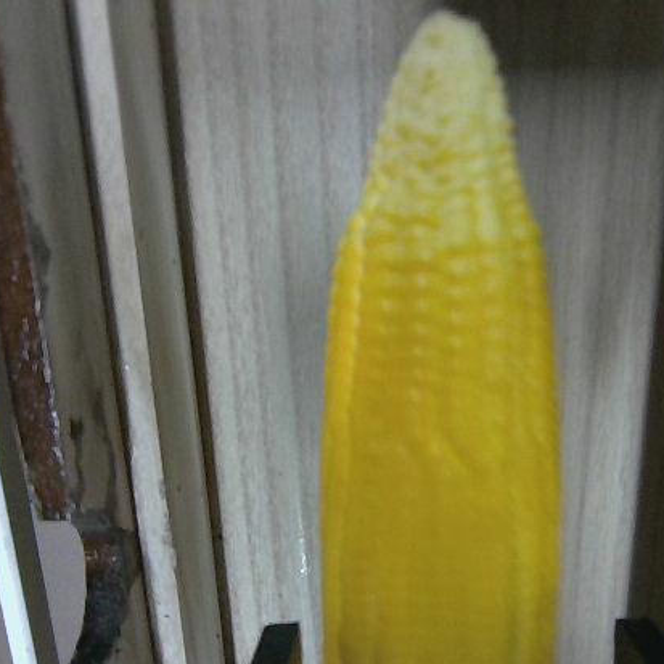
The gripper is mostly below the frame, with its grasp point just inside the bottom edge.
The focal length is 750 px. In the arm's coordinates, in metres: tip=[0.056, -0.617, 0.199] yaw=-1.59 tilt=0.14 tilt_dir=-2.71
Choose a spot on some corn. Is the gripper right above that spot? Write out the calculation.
Corn: at (441, 481)
Going straight down, the gripper lands at: (454, 656)
Error right in the image ≈ -0.003 m
Error up in the image ≈ 0.041 m
Image right, in the arm's axes = (cos(yaw), sin(yaw)) = (cos(-1.59), sin(-1.59)) = (-0.019, -1.000)
Image up, in the arm's axes = (-sin(yaw), cos(yaw)) = (1.000, -0.019)
Move = error right * image right + error up * image up = -0.003 * (-0.019, -1.000) + 0.041 * (1.000, -0.019) = (0.041, 0.002) m
Target = tip + move = (0.056, -0.617) + (0.041, 0.002) = (0.097, -0.615) m
Length of the move = sqrt(0.041^2 + 0.002^2) = 0.041 m
Lined up (within 0.02 m)? 0.041 >= 0.02, so no
